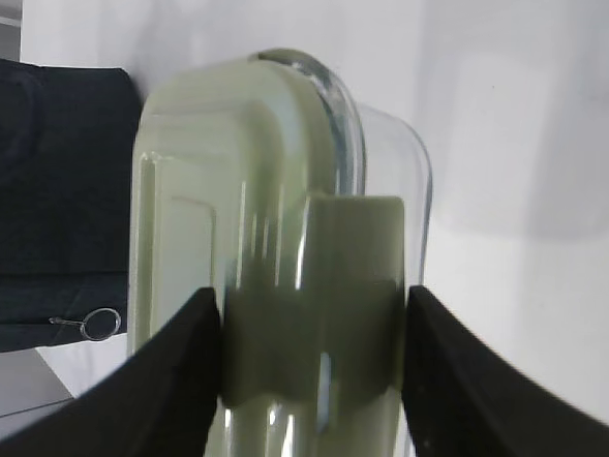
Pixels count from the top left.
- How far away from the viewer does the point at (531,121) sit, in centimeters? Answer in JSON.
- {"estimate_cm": 21.5}
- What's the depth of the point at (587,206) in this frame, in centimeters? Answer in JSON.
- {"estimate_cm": 20.1}
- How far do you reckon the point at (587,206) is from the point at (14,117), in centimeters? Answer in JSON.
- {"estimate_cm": 37.1}
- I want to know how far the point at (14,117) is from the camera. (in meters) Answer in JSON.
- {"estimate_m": 0.372}
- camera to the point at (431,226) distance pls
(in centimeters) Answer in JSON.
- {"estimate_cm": 25.4}
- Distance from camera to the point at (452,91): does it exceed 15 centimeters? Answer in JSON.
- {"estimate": true}
